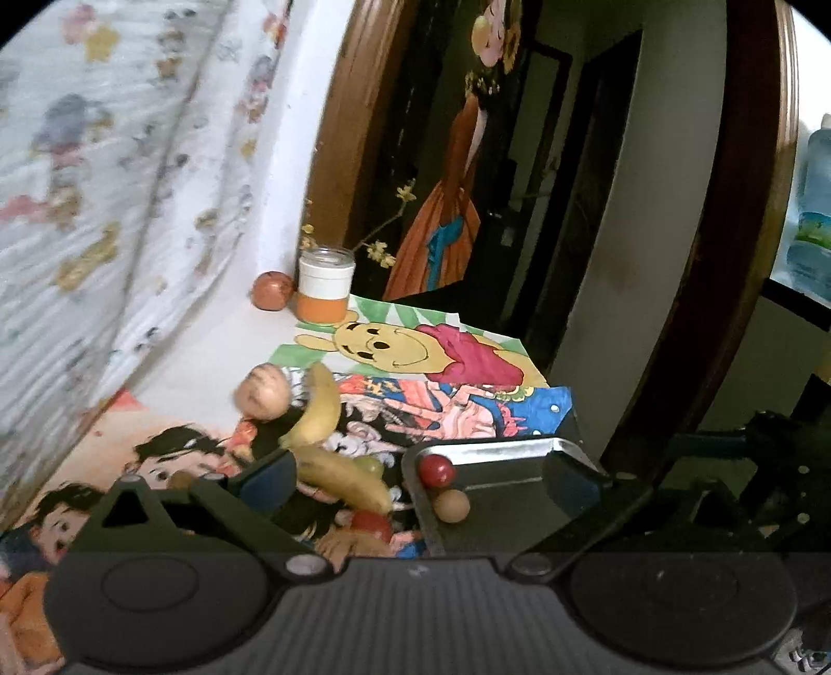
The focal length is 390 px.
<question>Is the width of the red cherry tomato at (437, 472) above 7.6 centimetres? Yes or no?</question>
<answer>No</answer>
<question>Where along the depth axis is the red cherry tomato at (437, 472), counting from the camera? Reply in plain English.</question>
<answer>The red cherry tomato at (437, 472) appears at a camera distance of 32.0 centimetres.</answer>
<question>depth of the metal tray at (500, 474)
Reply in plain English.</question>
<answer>The estimated depth of the metal tray at (500, 474) from the camera is 35.5 centimetres.</answer>
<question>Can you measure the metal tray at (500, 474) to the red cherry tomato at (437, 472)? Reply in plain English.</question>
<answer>The 3D distance between the metal tray at (500, 474) and the red cherry tomato at (437, 472) comes to 7.4 centimetres.</answer>
